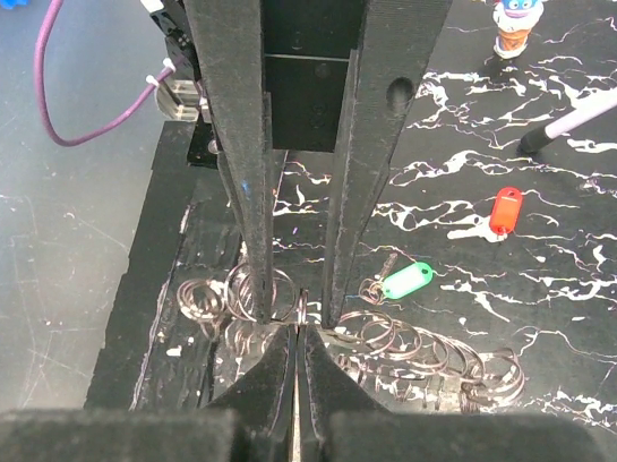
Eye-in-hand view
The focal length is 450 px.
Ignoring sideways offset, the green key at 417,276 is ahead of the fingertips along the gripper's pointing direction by 184 mm.
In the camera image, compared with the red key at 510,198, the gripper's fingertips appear lower.
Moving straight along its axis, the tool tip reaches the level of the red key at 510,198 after 243 mm.
